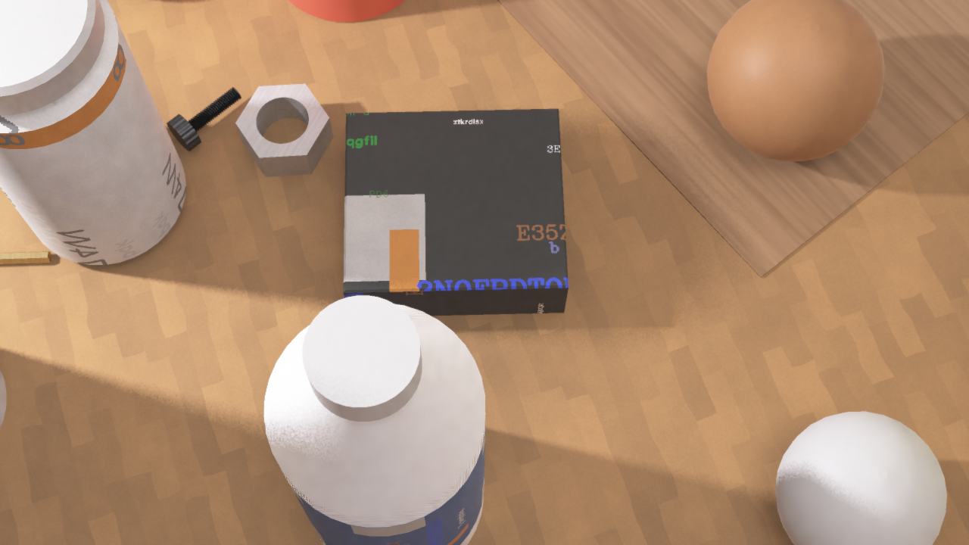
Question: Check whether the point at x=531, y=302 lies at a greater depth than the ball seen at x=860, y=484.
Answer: Yes.

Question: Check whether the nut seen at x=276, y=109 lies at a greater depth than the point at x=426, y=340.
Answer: Yes.

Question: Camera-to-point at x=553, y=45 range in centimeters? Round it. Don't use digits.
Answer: Fifty-six centimetres.

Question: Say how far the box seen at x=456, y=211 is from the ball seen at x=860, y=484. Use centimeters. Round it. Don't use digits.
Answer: Seventeen centimetres.

